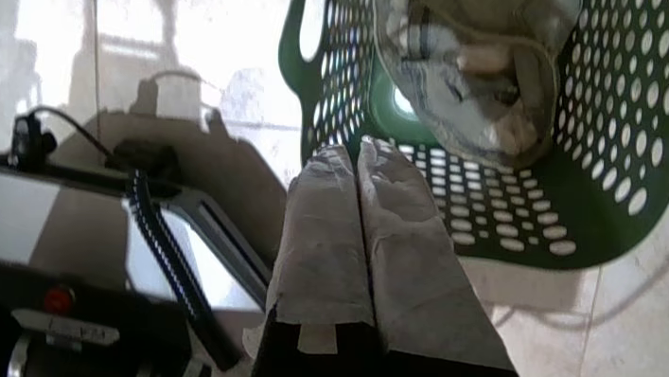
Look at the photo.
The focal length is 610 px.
Camera distance of the basket seen at x=651, y=69? Tell me briefly.
485 mm from the camera.
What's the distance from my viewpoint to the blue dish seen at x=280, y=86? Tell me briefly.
I can't find the blue dish in this picture.
